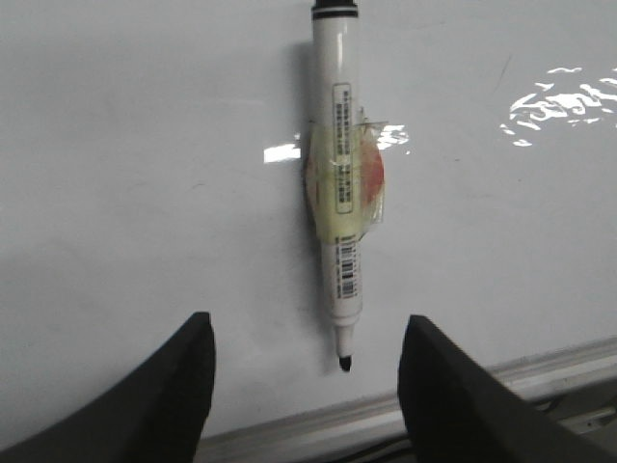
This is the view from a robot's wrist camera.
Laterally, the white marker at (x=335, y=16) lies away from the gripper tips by 1.0 cm right.
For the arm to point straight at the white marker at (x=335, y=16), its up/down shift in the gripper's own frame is 7.7 cm up.
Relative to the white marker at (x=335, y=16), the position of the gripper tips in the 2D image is lower.
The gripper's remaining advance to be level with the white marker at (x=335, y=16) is 6.8 cm.
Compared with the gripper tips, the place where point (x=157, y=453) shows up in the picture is lower.
